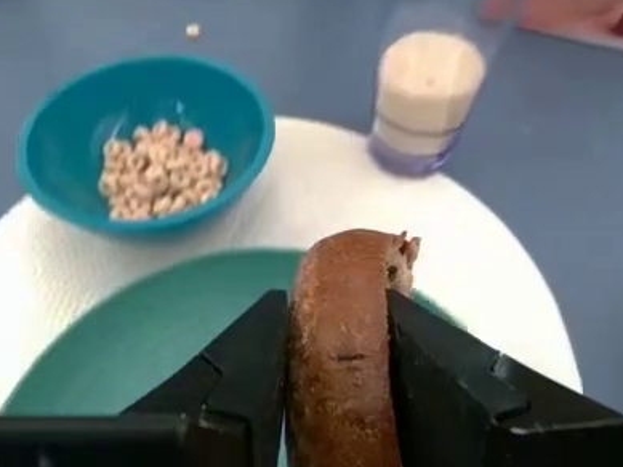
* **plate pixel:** column 132, row 362
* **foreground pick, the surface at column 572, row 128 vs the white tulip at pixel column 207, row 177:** not in view
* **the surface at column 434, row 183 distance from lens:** 371 millimetres
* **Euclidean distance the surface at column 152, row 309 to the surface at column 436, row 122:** 206 millimetres
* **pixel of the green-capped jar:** no green-capped jar in view
